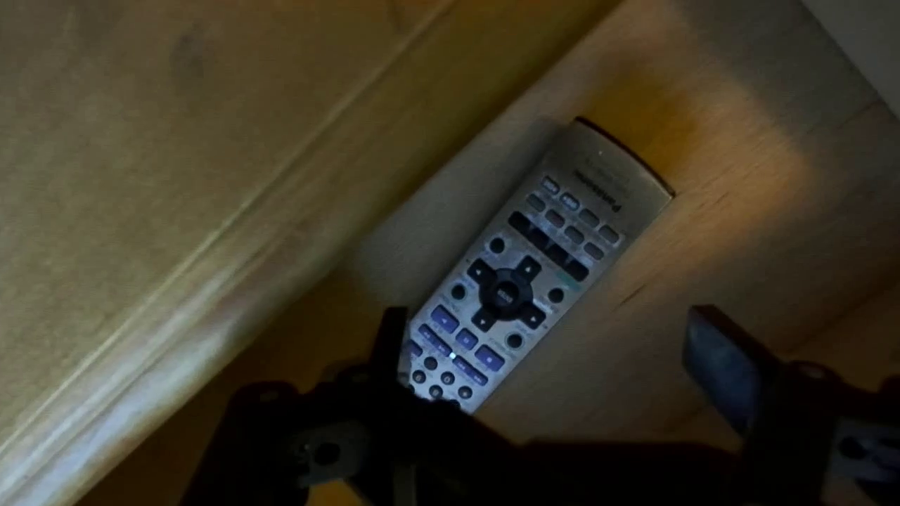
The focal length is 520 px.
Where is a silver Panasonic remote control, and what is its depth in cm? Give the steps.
Position in the image: (588, 199)
Opposite edges: (480, 235), (567, 310)
Size in pixels = √((567 - 480)² + (310 - 235)²) = 115 px
Actual size ≈ 4.8 cm
Distance from the camera = focal length × actual size / size in pixels = 520 × 4.8 / 115 = 21.7 cm
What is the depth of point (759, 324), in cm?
22.5
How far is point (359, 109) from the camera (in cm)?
8.9
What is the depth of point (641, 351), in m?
0.235
